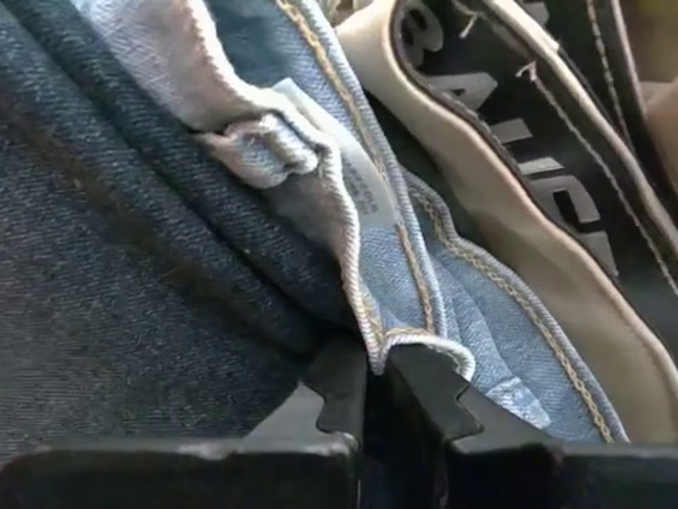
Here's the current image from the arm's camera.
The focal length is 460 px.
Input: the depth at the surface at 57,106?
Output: 7.1 cm
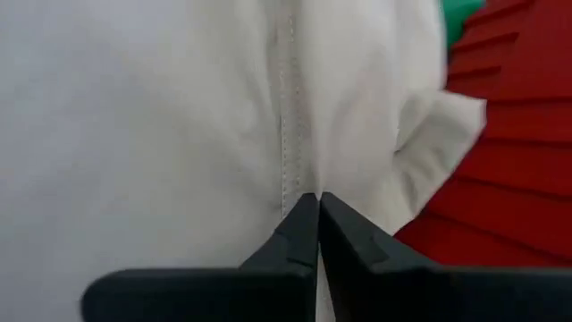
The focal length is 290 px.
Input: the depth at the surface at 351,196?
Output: 15.1 cm
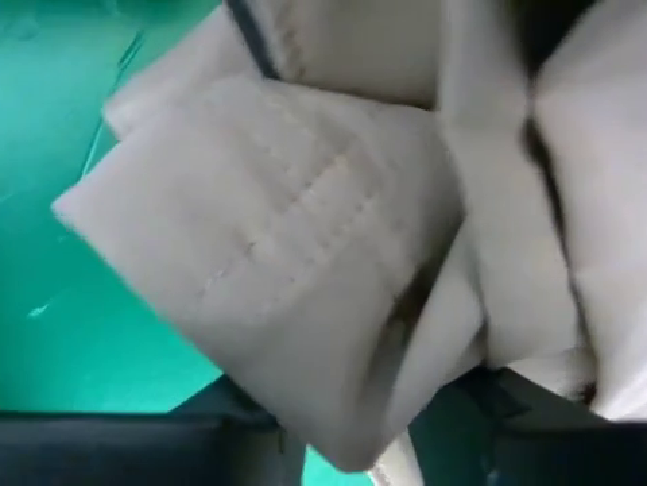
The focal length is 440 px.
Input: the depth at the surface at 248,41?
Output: 7.6 cm
